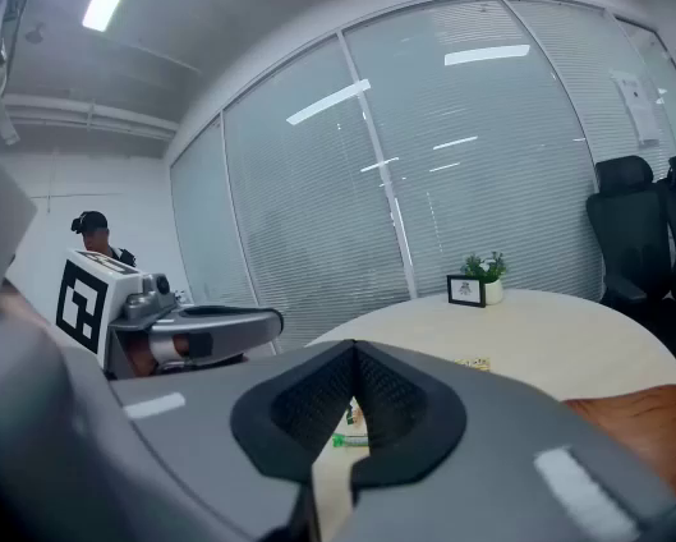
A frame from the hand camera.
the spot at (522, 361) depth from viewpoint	290mm
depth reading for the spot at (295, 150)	975mm
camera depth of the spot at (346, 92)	775mm
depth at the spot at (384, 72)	667mm
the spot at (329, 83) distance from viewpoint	795mm
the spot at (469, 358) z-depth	377mm
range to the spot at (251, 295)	1391mm
